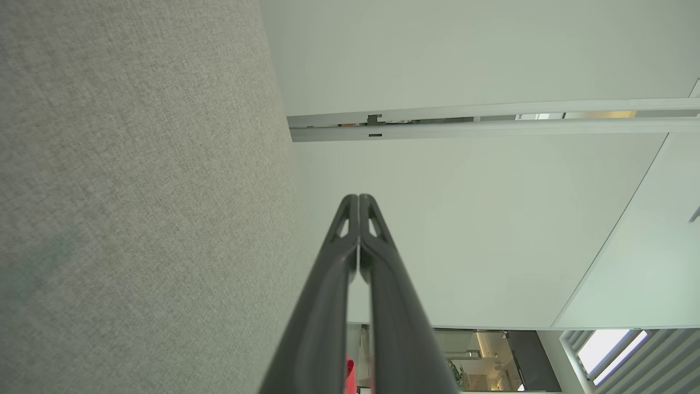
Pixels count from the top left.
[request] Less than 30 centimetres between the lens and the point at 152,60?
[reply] yes
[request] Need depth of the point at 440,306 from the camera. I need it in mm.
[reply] 1018 millimetres
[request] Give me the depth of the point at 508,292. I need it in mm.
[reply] 941 millimetres
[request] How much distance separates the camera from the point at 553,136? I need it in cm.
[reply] 64.4 centimetres
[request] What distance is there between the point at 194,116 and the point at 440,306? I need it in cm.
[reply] 107.5 centimetres
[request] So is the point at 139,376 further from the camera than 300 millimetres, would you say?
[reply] no
